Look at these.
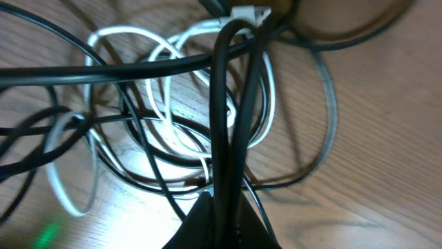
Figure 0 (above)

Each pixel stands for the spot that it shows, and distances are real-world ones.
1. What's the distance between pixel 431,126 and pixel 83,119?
It's about 10.8 inches.
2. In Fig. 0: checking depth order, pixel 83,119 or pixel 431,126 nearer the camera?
Pixel 83,119 is the nearer one.
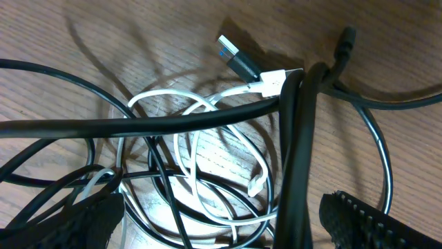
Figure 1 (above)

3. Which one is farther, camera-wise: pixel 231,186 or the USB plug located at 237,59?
Farther: pixel 231,186
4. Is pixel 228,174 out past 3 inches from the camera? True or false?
true
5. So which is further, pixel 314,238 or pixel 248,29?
It's pixel 314,238.
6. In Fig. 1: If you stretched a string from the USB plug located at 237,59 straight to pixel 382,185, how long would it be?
Roughly 5.2 inches.
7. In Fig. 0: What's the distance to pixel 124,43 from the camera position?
Pixel 124,43 sits about 5.8 inches away.
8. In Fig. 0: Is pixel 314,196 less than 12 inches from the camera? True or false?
true
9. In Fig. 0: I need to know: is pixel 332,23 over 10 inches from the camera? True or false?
false
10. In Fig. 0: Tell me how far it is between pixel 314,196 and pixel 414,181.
It comes to 3.7 inches.
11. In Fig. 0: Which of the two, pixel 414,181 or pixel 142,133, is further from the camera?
Pixel 414,181 is the farther one.
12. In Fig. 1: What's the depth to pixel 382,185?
6.0 inches from the camera.
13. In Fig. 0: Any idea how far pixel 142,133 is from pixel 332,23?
Close to 6.1 inches.
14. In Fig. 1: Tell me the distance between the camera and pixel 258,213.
About 6.6 inches.
